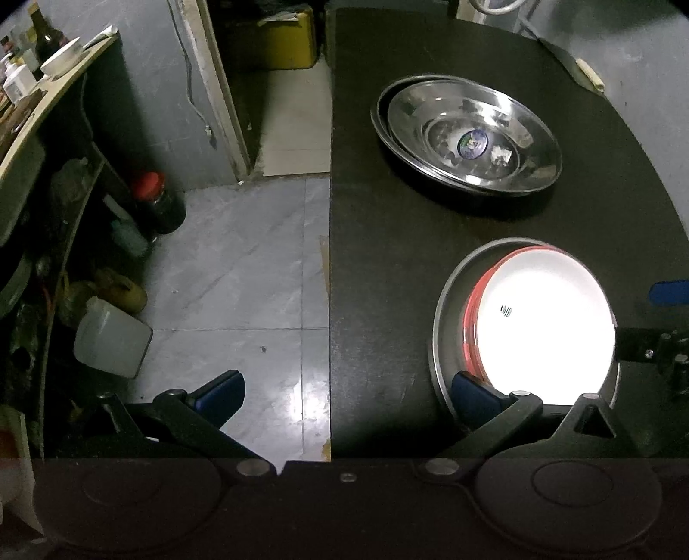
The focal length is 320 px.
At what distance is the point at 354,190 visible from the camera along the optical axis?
238 mm

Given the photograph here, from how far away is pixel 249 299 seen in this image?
1002 mm

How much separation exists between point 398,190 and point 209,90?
2.898 ft

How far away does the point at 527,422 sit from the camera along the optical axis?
76mm

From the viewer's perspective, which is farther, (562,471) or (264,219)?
(264,219)

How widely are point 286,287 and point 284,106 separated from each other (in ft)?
3.135

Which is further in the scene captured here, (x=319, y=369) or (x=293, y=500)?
(x=319, y=369)

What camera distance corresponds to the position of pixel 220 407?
0.370ft

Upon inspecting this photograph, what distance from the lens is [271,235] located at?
1089 millimetres

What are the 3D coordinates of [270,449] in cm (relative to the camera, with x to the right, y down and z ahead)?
(-23.0, 44.9, 83.6)

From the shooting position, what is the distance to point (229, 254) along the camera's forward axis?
1.062 metres

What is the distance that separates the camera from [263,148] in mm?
1234

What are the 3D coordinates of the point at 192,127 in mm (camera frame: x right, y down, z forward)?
(-529, -562, 879)

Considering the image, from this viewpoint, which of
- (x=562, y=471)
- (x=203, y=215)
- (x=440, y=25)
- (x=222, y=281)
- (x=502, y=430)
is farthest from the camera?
(x=203, y=215)

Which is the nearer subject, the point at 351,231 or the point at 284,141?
the point at 351,231

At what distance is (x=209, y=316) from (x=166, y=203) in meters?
0.454

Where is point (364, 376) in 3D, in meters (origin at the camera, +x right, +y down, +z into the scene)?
(0.009, 0.049, 0.189)

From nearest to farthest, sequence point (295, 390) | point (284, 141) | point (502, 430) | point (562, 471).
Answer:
point (562, 471) → point (502, 430) → point (295, 390) → point (284, 141)

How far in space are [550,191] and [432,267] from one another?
0.515 feet

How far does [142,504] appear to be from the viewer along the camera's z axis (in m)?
0.039

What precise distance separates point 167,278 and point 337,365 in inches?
41.69

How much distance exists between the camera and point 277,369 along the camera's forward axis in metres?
0.923

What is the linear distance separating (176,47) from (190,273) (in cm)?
75.8
